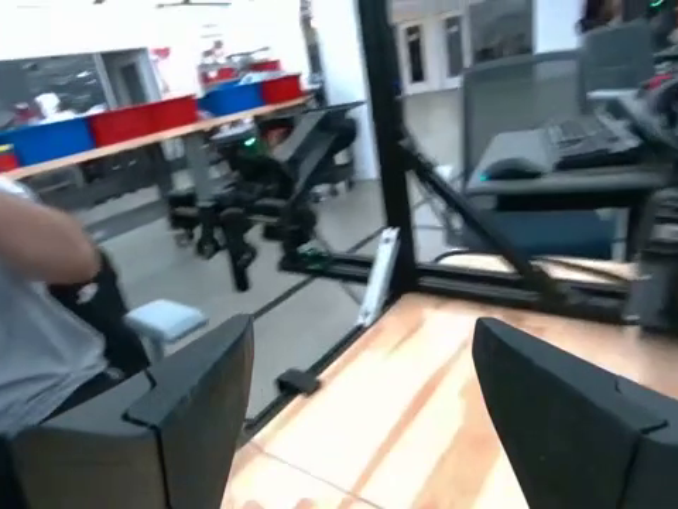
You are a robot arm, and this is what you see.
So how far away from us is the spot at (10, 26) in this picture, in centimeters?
322.9 cm.

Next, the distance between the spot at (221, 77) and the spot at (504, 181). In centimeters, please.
368.2 cm.

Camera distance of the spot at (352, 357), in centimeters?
60.3 cm.

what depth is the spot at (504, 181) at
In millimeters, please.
981 mm.

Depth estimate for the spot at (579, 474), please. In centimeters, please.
7.0 cm.

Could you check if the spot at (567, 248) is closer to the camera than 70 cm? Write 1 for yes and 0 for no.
0

